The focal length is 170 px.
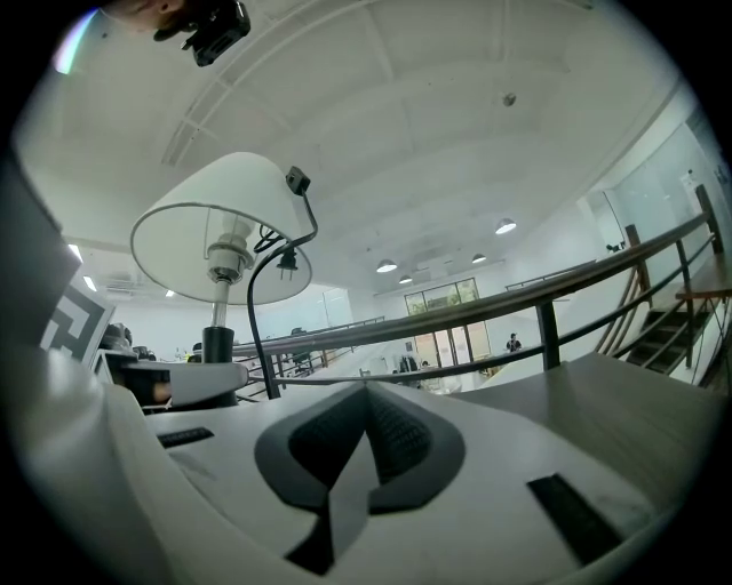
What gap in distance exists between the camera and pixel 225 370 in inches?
4.89

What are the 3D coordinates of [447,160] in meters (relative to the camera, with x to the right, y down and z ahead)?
(1.483, -2.367, 2.471)

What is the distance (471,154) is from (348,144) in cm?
221.4

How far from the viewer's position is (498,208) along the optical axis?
12.184ft

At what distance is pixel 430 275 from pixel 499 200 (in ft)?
9.632

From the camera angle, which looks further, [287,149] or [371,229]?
[371,229]

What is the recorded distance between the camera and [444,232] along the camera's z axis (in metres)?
4.583

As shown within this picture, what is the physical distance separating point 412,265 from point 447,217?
6.314 ft

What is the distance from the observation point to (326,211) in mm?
3325

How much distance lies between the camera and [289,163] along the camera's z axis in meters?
2.104

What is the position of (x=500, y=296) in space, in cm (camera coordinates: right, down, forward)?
(44.9, 1.3, 48.7)

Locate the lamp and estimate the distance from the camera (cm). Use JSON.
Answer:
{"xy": [219, 229], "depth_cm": 18.3}

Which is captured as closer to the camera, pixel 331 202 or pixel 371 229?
pixel 331 202

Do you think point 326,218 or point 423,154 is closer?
point 423,154

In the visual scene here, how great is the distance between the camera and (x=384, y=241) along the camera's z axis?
15.376 feet

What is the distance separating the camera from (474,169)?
8.674 feet

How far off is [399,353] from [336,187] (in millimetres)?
4975

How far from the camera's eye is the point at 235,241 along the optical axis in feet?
0.623
